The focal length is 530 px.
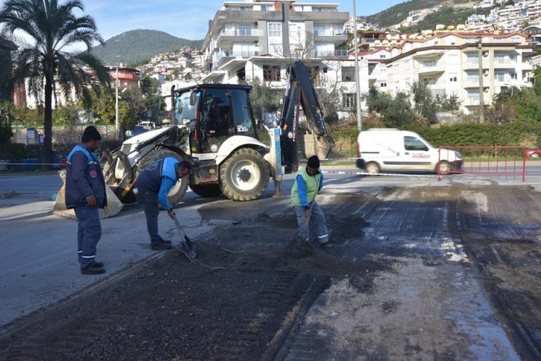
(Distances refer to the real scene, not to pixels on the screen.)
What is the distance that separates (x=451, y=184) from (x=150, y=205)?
12.5m

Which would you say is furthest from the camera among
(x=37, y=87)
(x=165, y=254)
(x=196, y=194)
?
(x=37, y=87)

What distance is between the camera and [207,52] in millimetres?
77626

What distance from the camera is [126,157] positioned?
12768 mm

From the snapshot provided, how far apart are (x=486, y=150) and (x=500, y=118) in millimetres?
24606

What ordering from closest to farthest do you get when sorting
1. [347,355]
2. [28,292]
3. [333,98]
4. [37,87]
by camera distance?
[347,355] < [28,292] < [37,87] < [333,98]

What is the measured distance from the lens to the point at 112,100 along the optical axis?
5611cm

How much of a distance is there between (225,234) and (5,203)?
29.0ft

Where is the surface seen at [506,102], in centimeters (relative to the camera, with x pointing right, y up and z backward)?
(2344, 775, -5293)

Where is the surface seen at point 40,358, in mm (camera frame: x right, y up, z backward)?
(-1959, -1518, -4528)

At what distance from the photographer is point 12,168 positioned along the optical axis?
115ft

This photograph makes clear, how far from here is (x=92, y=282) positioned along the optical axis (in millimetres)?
6762

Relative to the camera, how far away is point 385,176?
22380 mm

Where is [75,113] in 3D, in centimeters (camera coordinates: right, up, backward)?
(-2147, 741, -5852)

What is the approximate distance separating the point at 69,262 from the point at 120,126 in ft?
155

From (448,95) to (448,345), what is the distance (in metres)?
61.9

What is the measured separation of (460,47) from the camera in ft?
201

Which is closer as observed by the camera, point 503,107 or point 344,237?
point 344,237

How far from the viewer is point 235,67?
190 feet

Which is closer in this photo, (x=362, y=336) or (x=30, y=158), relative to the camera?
(x=362, y=336)

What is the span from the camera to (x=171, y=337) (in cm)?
491

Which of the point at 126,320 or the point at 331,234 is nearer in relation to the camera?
the point at 126,320

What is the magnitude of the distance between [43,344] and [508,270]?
225 inches
